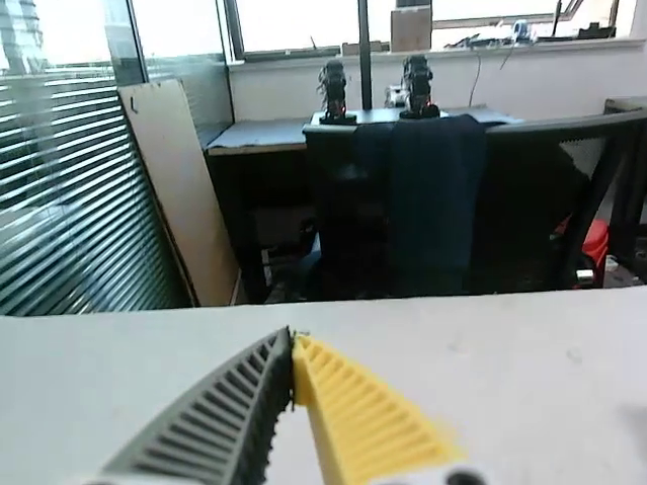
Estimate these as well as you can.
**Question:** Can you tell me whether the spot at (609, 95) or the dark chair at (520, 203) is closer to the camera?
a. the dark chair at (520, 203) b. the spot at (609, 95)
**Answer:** a.

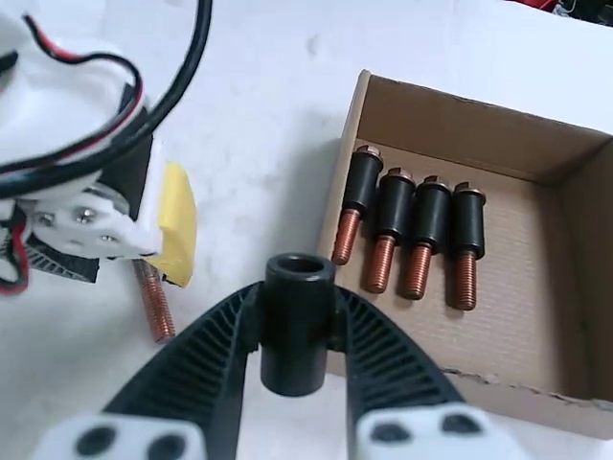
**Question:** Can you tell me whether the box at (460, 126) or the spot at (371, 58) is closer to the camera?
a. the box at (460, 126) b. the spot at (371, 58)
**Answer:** a.

